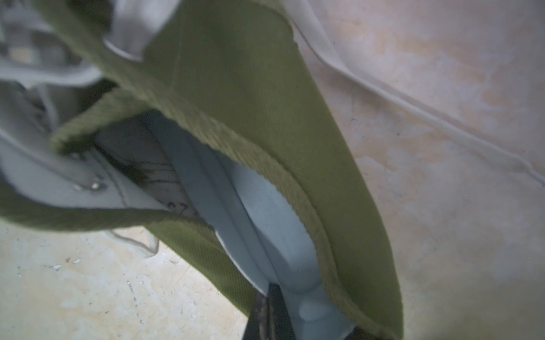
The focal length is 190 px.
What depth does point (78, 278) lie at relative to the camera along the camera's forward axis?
158mm

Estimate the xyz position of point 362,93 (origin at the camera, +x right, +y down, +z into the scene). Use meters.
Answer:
(0.052, -0.045, 0.108)

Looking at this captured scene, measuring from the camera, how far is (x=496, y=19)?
95 mm

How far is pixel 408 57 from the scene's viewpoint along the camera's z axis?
10.2cm

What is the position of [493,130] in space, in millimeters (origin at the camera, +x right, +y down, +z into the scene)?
(117, -24, 100)

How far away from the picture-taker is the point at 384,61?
104mm

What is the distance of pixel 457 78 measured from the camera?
10.0 centimetres

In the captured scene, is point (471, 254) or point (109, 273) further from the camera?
point (109, 273)

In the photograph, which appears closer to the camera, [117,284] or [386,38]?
[386,38]

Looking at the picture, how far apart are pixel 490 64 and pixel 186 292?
0.224m

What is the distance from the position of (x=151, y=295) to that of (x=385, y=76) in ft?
0.692

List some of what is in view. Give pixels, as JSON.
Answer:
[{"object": "shoe", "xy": [236, 73]}, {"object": "blue insole", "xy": [265, 223]}]

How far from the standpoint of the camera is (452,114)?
0.102 metres

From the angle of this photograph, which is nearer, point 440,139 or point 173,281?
point 440,139

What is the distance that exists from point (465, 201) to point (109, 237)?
0.782 feet

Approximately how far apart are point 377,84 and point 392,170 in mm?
46

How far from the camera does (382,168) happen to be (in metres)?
0.111

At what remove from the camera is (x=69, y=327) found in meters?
0.167
